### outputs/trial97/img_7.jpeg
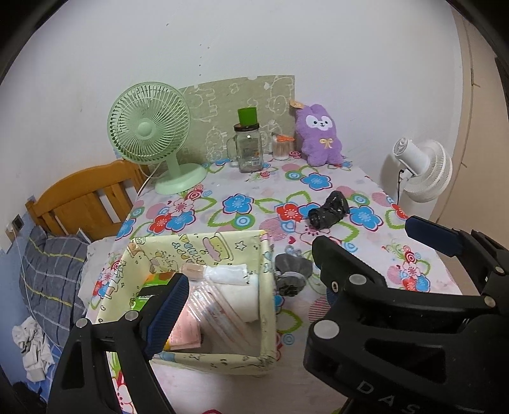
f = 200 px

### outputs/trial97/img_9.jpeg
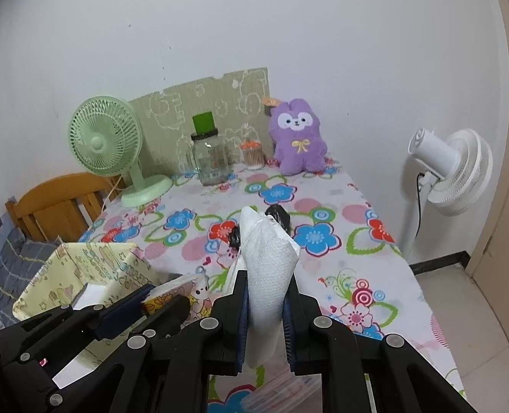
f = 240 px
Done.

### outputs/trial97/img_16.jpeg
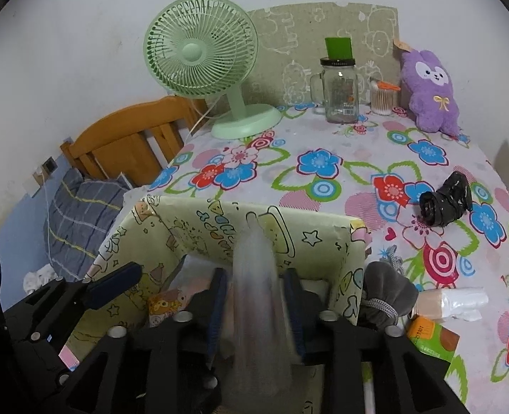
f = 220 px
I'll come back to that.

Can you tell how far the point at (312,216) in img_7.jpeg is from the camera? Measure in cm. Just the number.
33.8
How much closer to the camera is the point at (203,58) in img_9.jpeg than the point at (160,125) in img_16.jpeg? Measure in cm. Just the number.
8.7
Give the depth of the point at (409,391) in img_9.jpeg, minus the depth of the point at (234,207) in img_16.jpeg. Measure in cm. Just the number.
-11.4
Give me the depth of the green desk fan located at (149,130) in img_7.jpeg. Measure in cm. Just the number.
35.1
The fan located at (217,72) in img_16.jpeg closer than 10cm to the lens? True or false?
false
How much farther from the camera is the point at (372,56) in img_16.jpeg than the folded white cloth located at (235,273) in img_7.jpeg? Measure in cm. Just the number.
13.6
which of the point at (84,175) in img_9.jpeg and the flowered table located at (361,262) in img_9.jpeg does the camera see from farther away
point at (84,175) in img_9.jpeg
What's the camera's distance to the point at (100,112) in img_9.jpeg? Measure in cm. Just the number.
42.3
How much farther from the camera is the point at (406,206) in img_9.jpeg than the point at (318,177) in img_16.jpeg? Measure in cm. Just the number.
47.4
